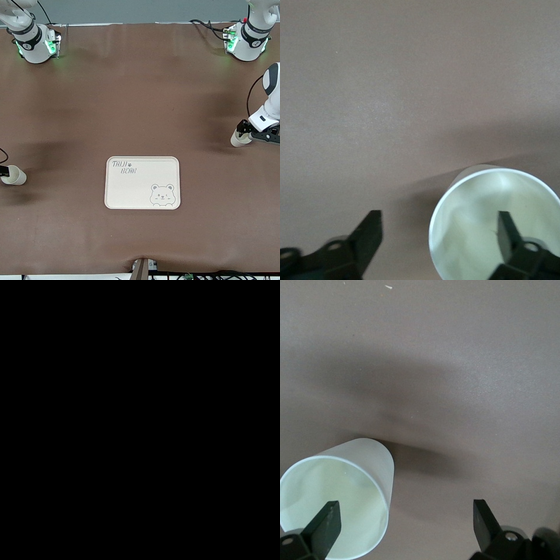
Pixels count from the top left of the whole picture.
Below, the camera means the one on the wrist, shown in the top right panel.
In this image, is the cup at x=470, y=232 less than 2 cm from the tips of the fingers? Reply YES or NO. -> NO
